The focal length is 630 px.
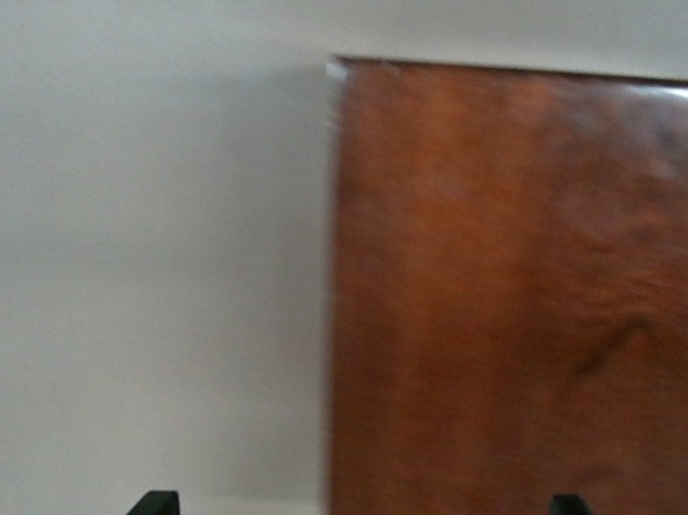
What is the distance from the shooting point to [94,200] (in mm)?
544

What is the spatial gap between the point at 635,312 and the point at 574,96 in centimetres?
11.2

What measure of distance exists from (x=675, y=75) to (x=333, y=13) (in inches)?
10.40

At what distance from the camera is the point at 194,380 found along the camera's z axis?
1.909 feet

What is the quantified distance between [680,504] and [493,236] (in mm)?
191

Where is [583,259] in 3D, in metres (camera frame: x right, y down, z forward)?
(0.117, 0.001, 0.296)

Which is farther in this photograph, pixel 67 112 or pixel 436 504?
pixel 67 112

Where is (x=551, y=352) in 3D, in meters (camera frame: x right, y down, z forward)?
(0.107, 0.049, 0.312)

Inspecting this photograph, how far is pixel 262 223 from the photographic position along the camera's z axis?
1.747 feet

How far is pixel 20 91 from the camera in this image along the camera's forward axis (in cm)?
52.5

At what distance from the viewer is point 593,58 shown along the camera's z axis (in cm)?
46.5

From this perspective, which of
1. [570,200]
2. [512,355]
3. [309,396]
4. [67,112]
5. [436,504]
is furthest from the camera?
[309,396]

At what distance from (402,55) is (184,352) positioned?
1.043ft

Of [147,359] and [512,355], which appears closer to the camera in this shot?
[512,355]

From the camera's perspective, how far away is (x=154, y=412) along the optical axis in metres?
0.60

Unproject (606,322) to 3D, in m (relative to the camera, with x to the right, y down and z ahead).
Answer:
(0.133, 0.033, 0.304)

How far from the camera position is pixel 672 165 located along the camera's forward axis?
0.917 ft

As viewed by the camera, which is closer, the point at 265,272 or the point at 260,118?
the point at 260,118

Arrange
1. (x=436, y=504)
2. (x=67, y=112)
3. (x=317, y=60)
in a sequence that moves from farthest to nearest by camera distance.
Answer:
1. (x=67, y=112)
2. (x=317, y=60)
3. (x=436, y=504)

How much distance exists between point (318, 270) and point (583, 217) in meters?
0.28

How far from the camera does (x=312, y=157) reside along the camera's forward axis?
0.51 meters

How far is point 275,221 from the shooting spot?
1.743 ft

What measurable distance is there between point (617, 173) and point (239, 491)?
48.3 cm
